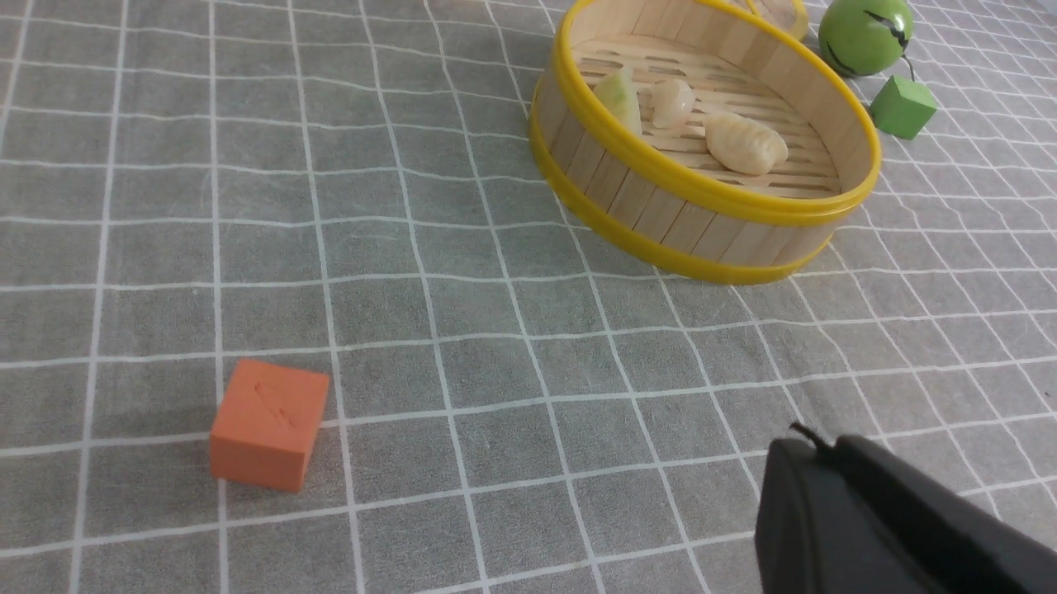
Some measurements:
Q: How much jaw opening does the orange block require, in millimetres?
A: 36 mm.
